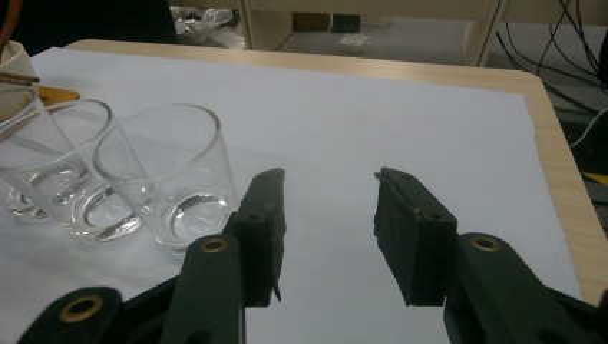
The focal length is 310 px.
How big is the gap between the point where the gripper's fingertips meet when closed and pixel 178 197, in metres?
0.100

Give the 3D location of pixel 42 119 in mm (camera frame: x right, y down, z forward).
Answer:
(-186, -38, 220)

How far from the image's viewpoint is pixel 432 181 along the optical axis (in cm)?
25.8

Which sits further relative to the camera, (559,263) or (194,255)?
(559,263)

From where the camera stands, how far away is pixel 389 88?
0.362m

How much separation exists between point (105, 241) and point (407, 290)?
0.782 feet

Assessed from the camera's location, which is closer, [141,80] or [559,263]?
[559,263]

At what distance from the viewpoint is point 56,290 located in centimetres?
21.1

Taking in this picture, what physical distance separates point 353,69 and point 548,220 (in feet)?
1.005

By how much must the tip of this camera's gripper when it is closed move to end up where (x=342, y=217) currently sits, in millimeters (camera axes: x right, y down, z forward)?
(20, 28, 127)

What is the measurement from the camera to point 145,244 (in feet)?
0.763

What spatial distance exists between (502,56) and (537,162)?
74.85 inches

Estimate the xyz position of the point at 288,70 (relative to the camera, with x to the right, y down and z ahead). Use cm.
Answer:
(-2.0, -13.4, 40.9)

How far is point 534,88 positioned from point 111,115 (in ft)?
1.500

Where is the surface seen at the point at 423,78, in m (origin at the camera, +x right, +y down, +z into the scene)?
(0.160, -0.127, 0.416)

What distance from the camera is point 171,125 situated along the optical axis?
8.41 inches

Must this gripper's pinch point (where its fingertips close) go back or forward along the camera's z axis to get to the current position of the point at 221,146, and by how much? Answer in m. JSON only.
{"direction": "forward", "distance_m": 0.075}

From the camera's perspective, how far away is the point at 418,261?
7.4 centimetres

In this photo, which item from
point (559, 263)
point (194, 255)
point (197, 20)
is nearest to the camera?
point (194, 255)

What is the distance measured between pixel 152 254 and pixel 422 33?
7.658ft

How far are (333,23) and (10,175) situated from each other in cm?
235.7

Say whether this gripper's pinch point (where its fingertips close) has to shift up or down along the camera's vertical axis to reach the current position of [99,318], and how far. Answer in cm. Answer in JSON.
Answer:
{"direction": "down", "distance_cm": 1.8}

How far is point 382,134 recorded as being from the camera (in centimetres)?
30.6

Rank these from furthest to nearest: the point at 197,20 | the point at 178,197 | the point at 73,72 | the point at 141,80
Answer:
the point at 197,20 → the point at 73,72 → the point at 141,80 → the point at 178,197

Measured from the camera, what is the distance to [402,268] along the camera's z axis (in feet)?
0.265

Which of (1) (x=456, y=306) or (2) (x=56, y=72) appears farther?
(2) (x=56, y=72)

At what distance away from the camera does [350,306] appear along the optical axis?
7.52 inches
